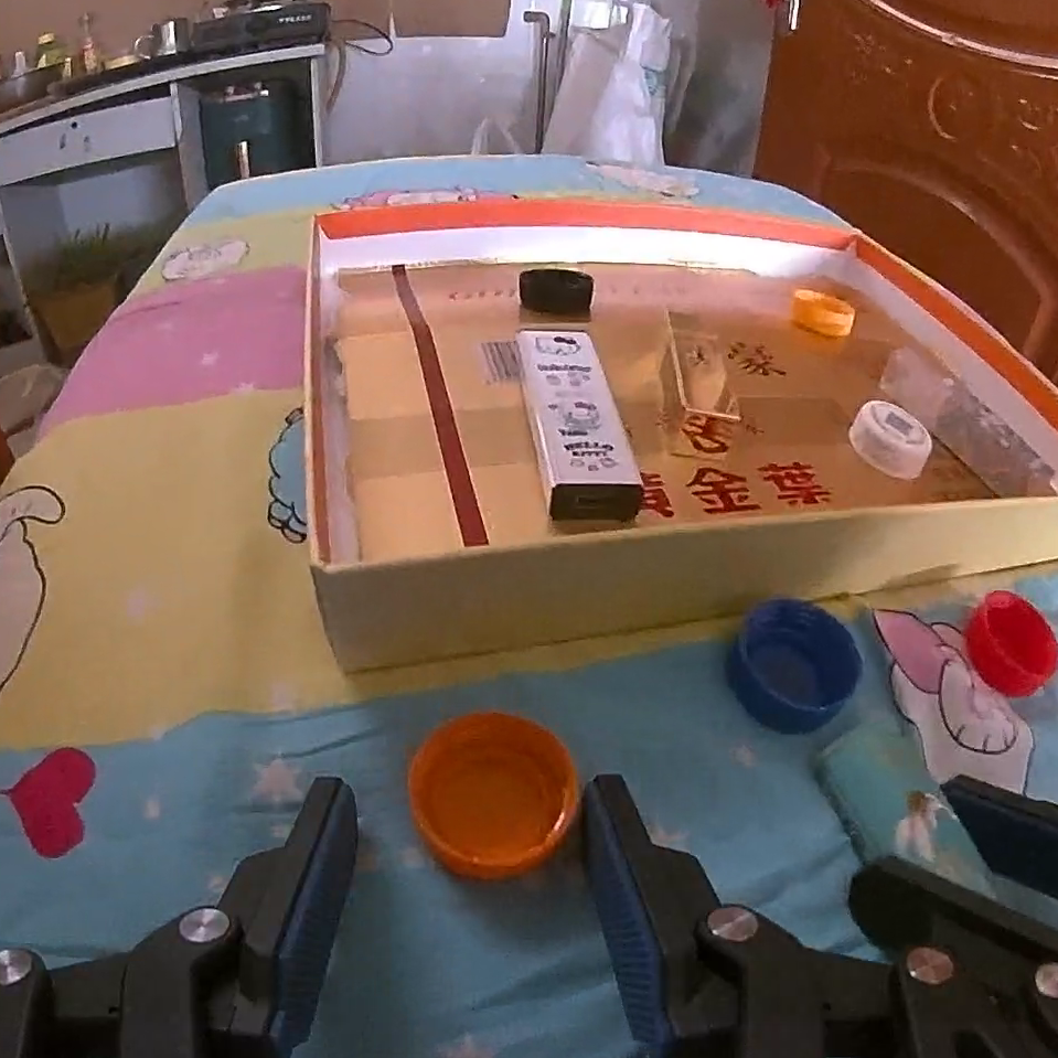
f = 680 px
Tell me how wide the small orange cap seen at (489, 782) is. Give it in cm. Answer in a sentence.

The physical width of the small orange cap seen at (489, 782) comes out to 3.0 cm.

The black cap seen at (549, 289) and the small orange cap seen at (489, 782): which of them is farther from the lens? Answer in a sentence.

Depth comparison of the black cap seen at (549, 289) and the small orange cap seen at (489, 782): the farther is the black cap.

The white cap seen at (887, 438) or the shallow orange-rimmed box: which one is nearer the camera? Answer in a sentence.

Weighing the white cap seen at (887, 438) against the shallow orange-rimmed box for camera distance, the nearer is the shallow orange-rimmed box.

